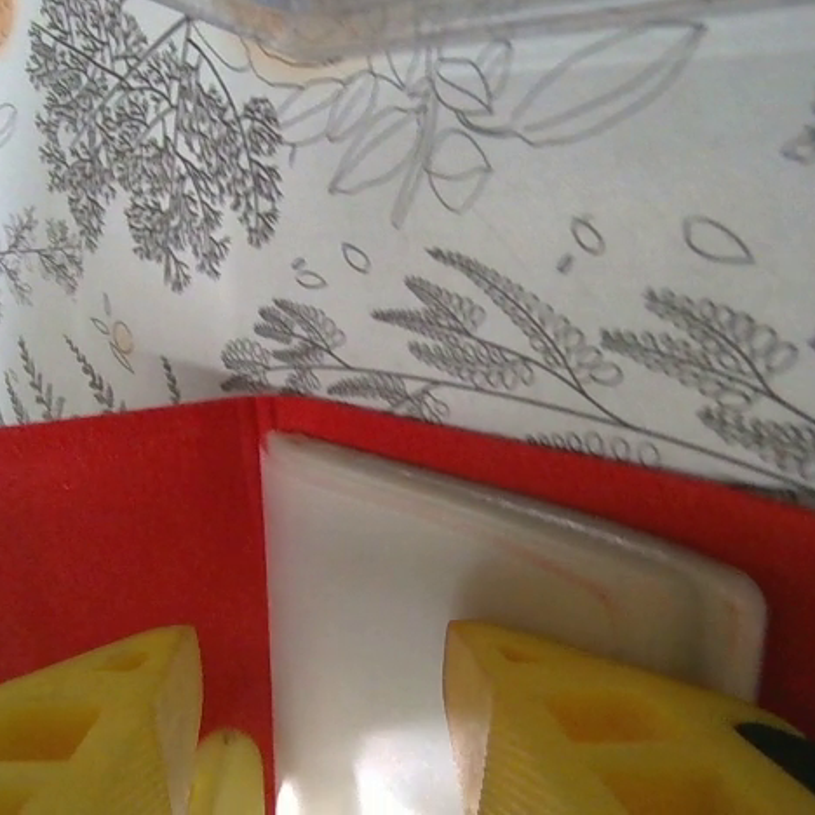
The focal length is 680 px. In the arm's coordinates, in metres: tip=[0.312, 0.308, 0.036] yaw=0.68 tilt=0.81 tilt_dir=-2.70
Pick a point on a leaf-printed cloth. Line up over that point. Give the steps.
Leaf-printed cloth: pixel (49, 201)
Going straight down, the gripper lands at: (398, 607)
Gap right in the image ≈ -0.108 m
Gap up in the image ≈ 0.063 m
Image right, in the arm's axes = (cos(yaw), sin(yaw)) = (cos(0.68), sin(0.68)) = (0.778, 0.629)
Image up, in the arm's axes = (-sin(yaw), cos(yaw)) = (-0.629, 0.778)
Move = gap right · image right + gap up · image up = -0.108 · (0.778, 0.629) + 0.063 · (-0.629, 0.778) = (-0.124, -0.019) m
Goal = tip + move = (0.312, 0.308) + (-0.124, -0.019) = (0.188, 0.289) m
Length of the move = √((-0.124)² + (-0.019)²) = 0.125 m
Lined up before the move (within 0.02 m)? 0.125 ≥ 0.02, so no
